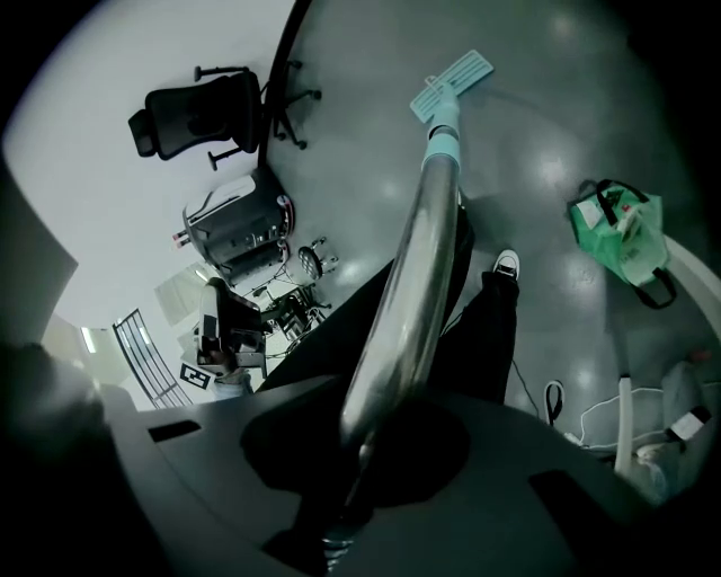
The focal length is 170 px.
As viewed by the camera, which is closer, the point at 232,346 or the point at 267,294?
the point at 232,346

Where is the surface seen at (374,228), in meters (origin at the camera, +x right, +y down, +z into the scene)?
(0.089, -0.382, 1.015)

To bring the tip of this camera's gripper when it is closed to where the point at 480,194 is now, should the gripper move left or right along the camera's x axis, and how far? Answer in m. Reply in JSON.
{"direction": "right", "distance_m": 0.463}

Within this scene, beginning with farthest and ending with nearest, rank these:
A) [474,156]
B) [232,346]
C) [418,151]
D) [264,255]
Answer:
[264,255]
[418,151]
[474,156]
[232,346]

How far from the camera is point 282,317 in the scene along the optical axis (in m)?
2.268

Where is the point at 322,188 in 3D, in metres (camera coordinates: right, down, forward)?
(-0.283, -0.762, 1.156)

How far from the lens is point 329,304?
232.8 centimetres

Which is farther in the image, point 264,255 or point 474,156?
point 264,255

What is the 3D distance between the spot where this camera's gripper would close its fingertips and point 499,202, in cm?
73.7

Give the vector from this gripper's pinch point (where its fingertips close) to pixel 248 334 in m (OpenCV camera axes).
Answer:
(-0.198, 0.028, 0.168)

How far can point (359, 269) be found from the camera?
1.365 meters

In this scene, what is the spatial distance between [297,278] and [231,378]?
2679mm

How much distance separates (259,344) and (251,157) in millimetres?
2150

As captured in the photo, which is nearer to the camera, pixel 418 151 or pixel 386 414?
pixel 386 414

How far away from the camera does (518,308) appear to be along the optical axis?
0.593 metres

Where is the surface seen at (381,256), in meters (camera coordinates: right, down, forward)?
(0.140, -0.221, 1.107)

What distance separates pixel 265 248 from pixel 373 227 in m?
1.920

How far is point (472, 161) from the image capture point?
46.9 centimetres

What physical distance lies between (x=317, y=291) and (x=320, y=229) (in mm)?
1122

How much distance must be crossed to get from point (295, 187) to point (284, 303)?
146.9 cm

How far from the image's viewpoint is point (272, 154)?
138.6cm

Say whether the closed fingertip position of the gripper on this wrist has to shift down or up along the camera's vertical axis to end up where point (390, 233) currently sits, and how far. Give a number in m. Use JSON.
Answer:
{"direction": "up", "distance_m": 0.378}

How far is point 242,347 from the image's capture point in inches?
9.69

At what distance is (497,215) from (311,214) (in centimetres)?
141.3

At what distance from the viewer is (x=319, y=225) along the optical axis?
146.1 cm

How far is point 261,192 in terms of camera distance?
1.479 metres

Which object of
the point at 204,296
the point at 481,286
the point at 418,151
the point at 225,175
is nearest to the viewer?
the point at 204,296
